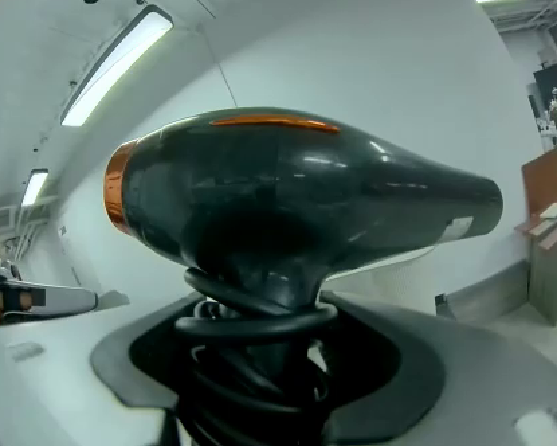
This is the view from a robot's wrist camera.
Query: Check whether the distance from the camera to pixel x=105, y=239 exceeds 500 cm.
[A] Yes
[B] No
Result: B
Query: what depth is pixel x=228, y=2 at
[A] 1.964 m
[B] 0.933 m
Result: B
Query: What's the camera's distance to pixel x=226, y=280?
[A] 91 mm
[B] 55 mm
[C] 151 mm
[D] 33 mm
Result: A
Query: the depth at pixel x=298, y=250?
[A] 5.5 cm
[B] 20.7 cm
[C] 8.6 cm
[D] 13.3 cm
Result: C
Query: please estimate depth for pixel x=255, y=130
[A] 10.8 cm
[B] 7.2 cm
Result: B
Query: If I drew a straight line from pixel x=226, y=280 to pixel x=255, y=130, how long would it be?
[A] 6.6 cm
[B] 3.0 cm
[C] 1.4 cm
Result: A
